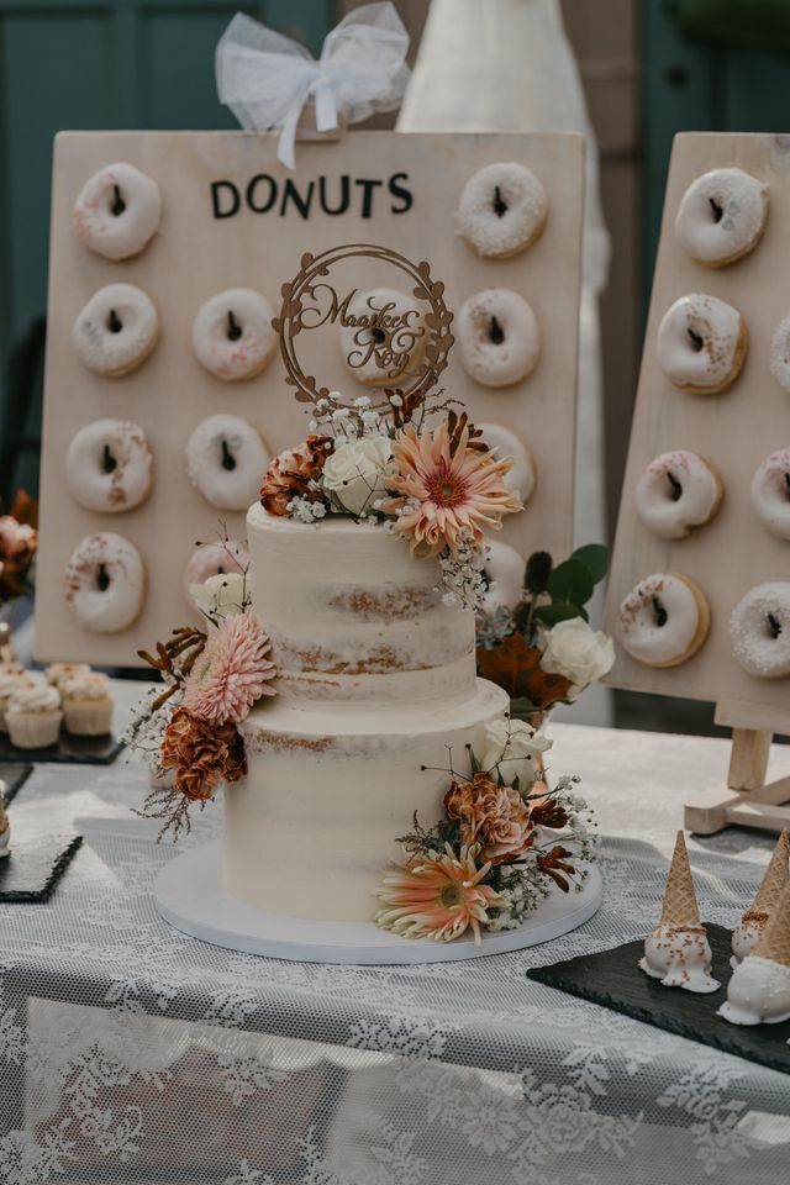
1. I'm wondering whether the round wooden topper ring is less wide than 0.2 m. (Y/N)
Y
2. How much is the width of the white glazed donut at [702, 343]? Tell me briefly.
Just about 0.08 m.
3. How far is the wooden cake topper at [368, 326] to the round wooden topper ring at [419, 290]? Tell me briefly.
Close to 0.08 m.
4. What is the length of the dried floral arrangement at [201, 701] at its widest or tallest, whichever is longer? Answer in a sentence.
It comes to about 0.22 m.
